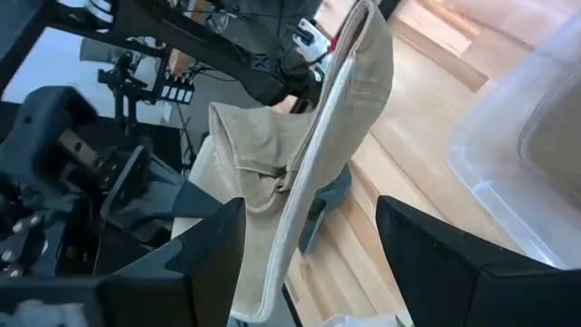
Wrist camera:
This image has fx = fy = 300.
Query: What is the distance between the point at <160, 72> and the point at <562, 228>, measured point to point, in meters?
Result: 1.704 meters
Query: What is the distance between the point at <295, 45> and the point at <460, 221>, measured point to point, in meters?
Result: 0.479 meters
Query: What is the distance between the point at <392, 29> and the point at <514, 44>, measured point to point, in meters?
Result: 0.183 meters
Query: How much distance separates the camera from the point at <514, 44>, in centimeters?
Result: 34.8 centimeters
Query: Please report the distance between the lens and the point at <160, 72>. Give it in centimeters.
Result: 157.8 centimeters
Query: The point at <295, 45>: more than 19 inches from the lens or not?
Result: Yes
